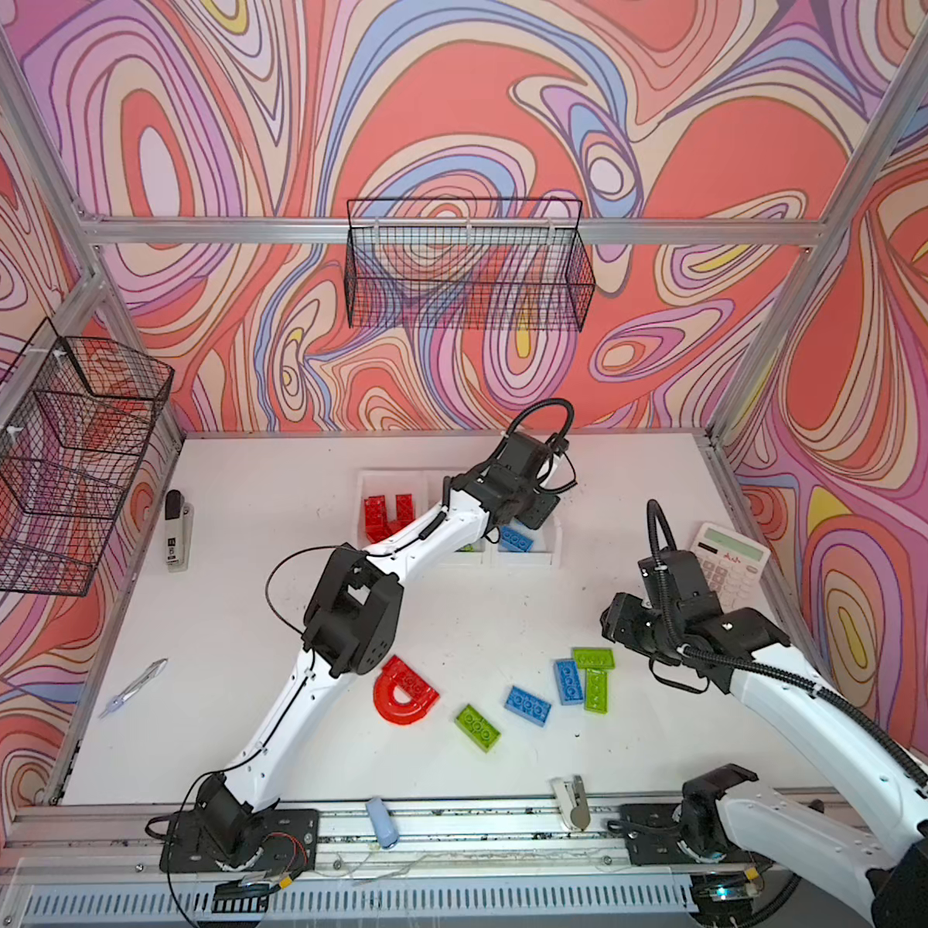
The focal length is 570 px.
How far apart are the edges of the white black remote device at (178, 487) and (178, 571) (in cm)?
16.2
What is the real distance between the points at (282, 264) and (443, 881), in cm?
97.3
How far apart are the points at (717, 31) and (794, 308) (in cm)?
48.2
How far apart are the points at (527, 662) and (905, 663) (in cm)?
52.2
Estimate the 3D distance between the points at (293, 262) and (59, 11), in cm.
41.6
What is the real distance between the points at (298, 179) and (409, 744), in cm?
88.5
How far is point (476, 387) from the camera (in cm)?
121.2
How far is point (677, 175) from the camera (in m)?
0.890
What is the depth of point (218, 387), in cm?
118.6
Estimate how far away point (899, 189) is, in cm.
81.8
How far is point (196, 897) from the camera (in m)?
0.707
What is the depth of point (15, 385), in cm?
76.1
